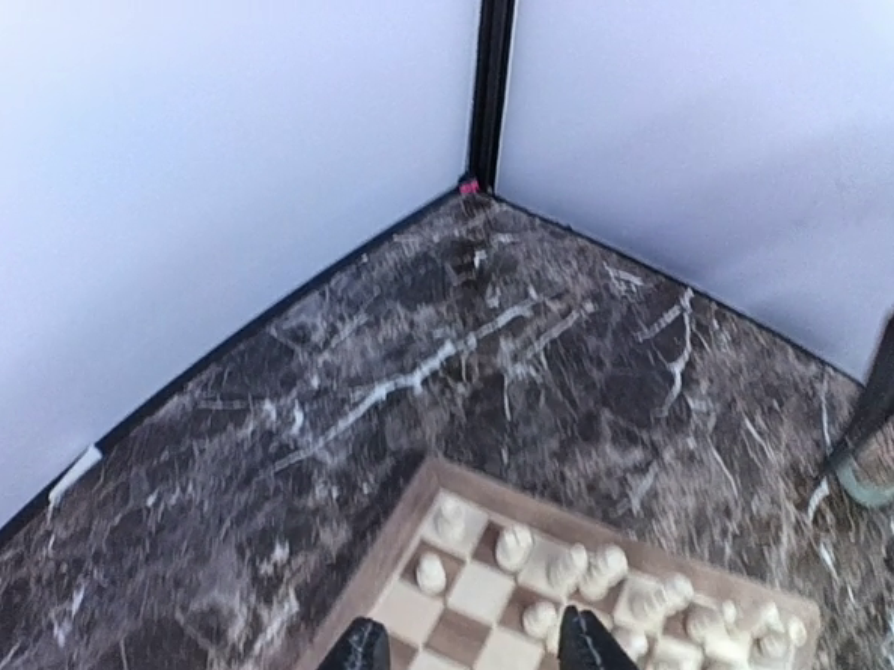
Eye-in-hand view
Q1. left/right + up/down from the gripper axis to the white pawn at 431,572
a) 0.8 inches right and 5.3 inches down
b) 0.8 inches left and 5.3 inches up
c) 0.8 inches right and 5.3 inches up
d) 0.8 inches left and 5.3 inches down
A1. d) 0.8 inches left and 5.3 inches down

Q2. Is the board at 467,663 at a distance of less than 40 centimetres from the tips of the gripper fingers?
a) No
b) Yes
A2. b) Yes

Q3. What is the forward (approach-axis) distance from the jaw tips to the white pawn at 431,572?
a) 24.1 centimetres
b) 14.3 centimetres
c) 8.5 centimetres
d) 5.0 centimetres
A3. b) 14.3 centimetres

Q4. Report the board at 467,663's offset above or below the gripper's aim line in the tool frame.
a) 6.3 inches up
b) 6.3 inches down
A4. b) 6.3 inches down

